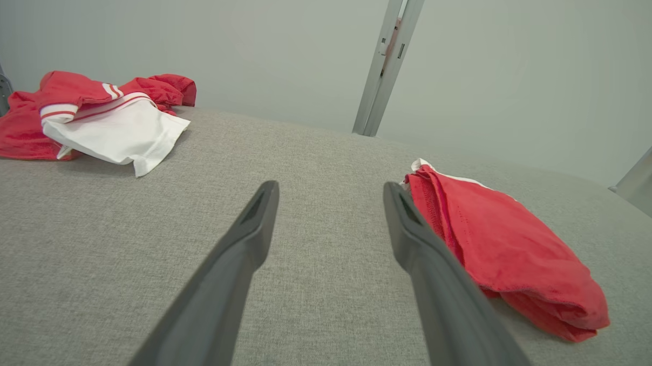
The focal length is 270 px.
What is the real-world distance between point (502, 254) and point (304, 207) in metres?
0.17

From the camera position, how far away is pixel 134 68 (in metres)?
0.66

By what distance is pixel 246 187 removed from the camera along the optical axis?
27.8 cm

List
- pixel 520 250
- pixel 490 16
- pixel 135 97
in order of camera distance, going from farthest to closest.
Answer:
pixel 490 16
pixel 135 97
pixel 520 250

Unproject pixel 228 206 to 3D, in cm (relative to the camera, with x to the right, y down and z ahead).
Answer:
(-9.3, 2.2, 25.2)

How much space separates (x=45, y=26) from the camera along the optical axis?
58.6cm

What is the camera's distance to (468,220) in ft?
0.73

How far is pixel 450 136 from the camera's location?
81.0 centimetres

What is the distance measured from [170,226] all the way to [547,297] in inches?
11.63

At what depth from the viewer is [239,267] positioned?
0.07 metres

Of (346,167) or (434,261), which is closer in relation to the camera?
(434,261)

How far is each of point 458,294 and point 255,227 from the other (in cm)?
5.8

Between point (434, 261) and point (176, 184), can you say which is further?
point (176, 184)

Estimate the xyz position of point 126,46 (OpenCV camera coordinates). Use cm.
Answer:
(-49.9, -34.1, 62.6)

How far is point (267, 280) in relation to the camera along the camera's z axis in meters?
0.20

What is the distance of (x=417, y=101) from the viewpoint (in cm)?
74.2

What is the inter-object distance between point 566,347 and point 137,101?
1.626 ft

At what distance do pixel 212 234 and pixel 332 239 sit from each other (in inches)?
4.14

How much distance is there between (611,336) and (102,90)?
0.57 m

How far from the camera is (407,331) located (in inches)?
7.73

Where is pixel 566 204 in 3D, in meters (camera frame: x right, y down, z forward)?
(0.385, 0.035, 0.415)

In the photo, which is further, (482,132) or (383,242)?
(482,132)

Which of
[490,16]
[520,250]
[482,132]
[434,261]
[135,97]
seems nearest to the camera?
[434,261]
